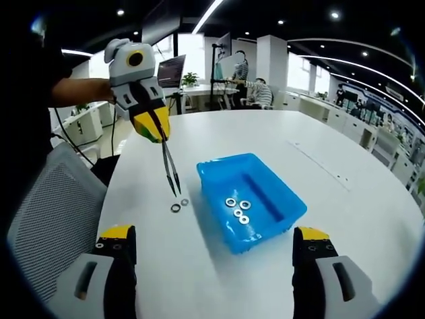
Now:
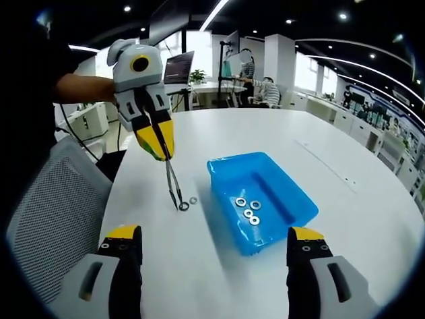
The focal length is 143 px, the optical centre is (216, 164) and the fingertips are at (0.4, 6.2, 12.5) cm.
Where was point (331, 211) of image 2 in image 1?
[323, 208]
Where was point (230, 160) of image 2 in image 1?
[220, 162]
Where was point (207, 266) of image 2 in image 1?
[199, 264]
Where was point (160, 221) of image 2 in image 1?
[153, 222]
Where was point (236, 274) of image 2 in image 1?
[227, 271]
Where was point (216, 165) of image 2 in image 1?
[205, 167]
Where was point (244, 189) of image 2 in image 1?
[234, 190]
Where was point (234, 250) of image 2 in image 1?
[225, 249]
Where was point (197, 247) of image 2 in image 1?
[189, 247]
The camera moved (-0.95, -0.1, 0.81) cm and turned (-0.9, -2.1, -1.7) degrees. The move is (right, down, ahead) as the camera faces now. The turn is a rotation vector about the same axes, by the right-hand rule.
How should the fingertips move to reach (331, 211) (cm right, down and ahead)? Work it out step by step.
Match in image 1: (323, 208)
Lens distortion: too large to triangulate
Depth ~ 20.7 cm
Right of the camera ~ 23.1 cm
Down from the camera ~ 9.4 cm
From the fingertips = (right, down, depth) - fingertips = (23.1, 9.4, 20.7) - (0.4, 6.2, 12.5) = (22.7, 3.2, 8.2) cm
Would closing now pinch that exact spot? no
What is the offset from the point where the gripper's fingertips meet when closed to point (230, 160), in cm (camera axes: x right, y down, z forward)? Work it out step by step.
Match in image 1: (220, 162)
Lens distortion: small
With the camera's turn undone = (220, 162) rotated by (0.9, 2.1, 1.7) degrees = (225, 160)
Parallax in x = 225 - 230 = -5 px, too small to triangulate
Depth ~ 26.4 cm
Right of the camera = (x - centre x) * depth / focal length = (230 - 216) * 26.4 / 143 = 2.6 cm
Down from the camera = (y - centre y) * depth / focal length = (160 - 164) * 26.4 / 143 = -0.7 cm
From the fingertips = (right, down, depth) - fingertips = (2.6, -0.7, 26.4) - (0.4, 6.2, 12.5) = (2.2, -6.9, 13.9) cm
Would closing now pinch that exact spot? no
